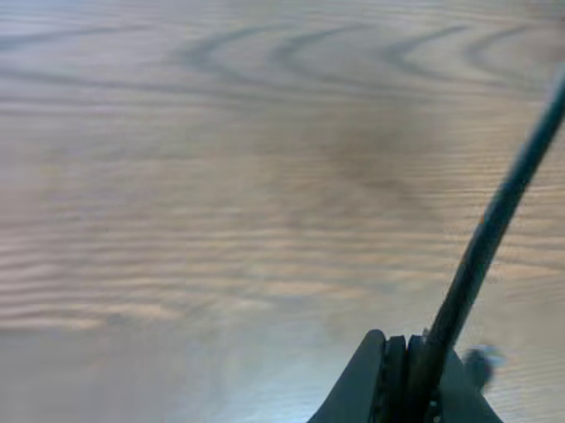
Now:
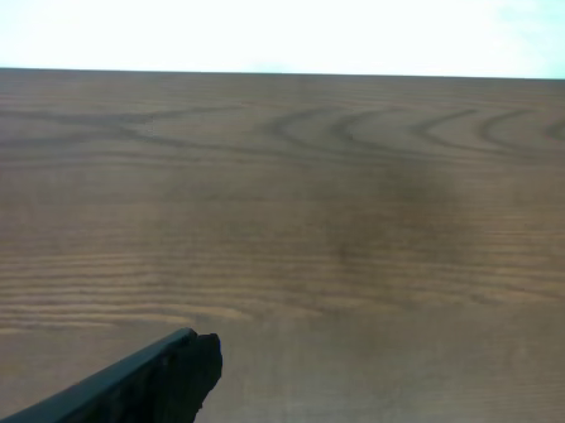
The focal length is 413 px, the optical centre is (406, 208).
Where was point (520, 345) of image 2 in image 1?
[516, 330]
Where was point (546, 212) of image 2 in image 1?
[551, 162]
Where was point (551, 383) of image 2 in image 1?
[552, 372]
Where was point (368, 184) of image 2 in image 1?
[327, 132]
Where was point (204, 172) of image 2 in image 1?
[104, 120]
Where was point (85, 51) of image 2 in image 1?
out of view
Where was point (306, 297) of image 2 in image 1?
[251, 284]
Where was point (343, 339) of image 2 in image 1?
[300, 334]
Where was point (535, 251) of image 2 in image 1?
[536, 213]
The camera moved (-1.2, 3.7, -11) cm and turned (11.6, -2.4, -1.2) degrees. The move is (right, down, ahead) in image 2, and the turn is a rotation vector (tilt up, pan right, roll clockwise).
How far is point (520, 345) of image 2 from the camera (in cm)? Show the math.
Same point in image 1: (516, 330)
Lens distortion: small
Corrected for the turn = (516, 330) rotated by (-11.6, 2.4, 1.2) degrees = (542, 433)
Shift in y = 433 - 345 = 88 px
Pixels from centre = 433 - 208 = 225 px
Depth = (focal length · move down - pixels from centre · move ahead) / shift = (413 · 3.7 - 225 · (-11)) / 88 = (1528.1 - (-2475)) / 88 = 4003.1 / 88 = 45.5 cm
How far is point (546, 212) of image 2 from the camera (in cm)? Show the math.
Same point in image 1: (551, 162)
Lens distortion: small
Corrected for the turn = (551, 162) rotated by (-11.6, 2.4, 1.2) degrees = (571, 249)
Shift in y = 249 - 212 = 37 px
Pixels from centre = 249 - 208 = 41 px
Depth = (focal length · move down - pixels from centre · move ahead) / shift = (413 · 3.7 - 41 · (-11)) / 37 = (1528.1 - (-451)) / 37 = 1979.1 / 37 = 53.5 cm
